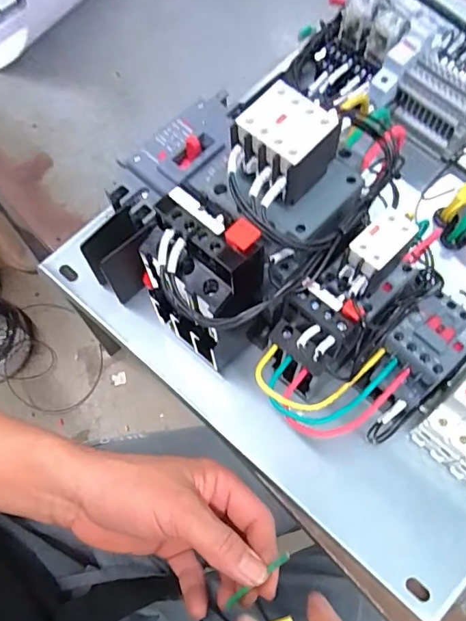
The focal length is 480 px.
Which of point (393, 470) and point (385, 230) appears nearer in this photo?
point (385, 230)

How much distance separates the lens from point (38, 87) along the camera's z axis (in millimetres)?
553

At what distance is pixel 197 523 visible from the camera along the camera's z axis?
262 millimetres

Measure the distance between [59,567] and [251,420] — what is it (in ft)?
0.657

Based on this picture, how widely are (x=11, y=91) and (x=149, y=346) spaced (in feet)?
1.047

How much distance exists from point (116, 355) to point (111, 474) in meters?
0.827

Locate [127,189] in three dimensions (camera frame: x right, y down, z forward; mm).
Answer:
(-80, -83, 407)

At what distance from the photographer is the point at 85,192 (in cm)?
49.2

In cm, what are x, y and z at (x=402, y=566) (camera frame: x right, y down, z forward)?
(12.5, 18.9, 31.3)

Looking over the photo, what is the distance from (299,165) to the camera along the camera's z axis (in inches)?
11.57

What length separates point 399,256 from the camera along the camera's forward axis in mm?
336

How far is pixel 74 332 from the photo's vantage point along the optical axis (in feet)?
3.668

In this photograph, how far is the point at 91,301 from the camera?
16.57 inches

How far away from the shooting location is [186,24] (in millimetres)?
606

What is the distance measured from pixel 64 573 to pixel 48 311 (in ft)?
2.799

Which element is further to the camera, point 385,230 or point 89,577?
point 89,577

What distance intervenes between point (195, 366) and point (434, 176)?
28.2 centimetres

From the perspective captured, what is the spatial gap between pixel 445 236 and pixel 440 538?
0.848ft

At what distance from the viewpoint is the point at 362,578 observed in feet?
1.047

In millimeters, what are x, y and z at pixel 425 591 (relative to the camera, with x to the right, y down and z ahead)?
(139, 203, 303)
